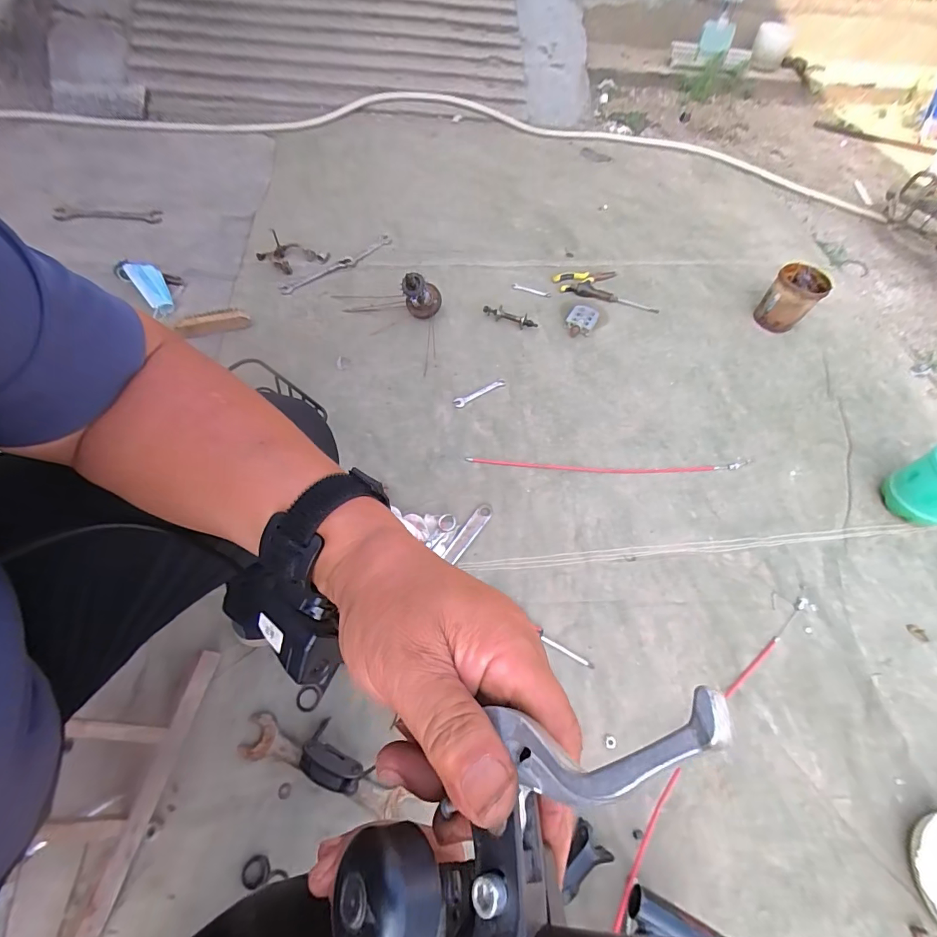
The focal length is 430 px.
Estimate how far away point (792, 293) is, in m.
1.018
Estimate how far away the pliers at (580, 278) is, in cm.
116.1
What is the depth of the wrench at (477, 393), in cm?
97.9
